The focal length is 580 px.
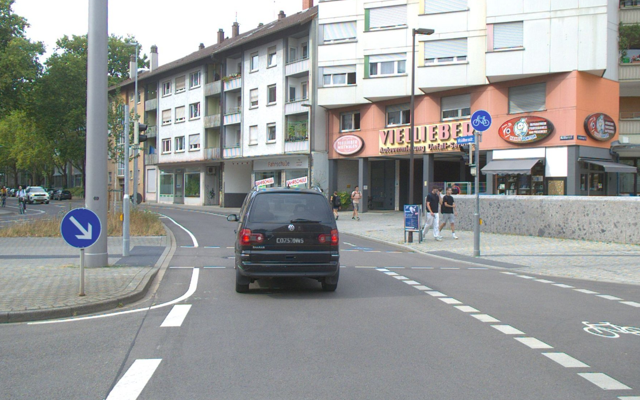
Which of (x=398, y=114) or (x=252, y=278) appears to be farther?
(x=398, y=114)

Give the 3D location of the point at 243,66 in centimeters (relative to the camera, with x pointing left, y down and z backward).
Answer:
(626, -1046, -4772)

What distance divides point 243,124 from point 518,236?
101 ft

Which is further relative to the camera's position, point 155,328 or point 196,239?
point 196,239

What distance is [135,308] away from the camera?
338 inches

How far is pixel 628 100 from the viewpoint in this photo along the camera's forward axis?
106 ft

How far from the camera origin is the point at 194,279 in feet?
38.1

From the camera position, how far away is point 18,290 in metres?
9.56

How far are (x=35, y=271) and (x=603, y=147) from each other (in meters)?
26.6

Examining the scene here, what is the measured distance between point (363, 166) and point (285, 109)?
26.8 ft

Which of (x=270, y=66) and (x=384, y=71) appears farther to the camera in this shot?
(x=270, y=66)

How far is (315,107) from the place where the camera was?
134ft

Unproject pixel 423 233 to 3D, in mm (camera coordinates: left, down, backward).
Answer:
(-3694, 1134, -20816)

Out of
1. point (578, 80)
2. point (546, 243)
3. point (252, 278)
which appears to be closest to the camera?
point (252, 278)

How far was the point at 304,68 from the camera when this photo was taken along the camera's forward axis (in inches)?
1632

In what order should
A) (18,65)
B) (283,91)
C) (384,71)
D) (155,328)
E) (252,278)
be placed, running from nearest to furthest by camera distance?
1. (155,328)
2. (252,278)
3. (384,71)
4. (283,91)
5. (18,65)

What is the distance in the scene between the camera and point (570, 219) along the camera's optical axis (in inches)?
801

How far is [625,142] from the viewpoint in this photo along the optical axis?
29.9 metres

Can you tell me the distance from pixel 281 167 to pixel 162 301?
34643mm

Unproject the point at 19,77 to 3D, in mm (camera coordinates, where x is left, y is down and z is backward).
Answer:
(36111, -13994, -69730)

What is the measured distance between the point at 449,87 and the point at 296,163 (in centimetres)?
1391

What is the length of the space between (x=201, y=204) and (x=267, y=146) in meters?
11.7

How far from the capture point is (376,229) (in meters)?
26.4
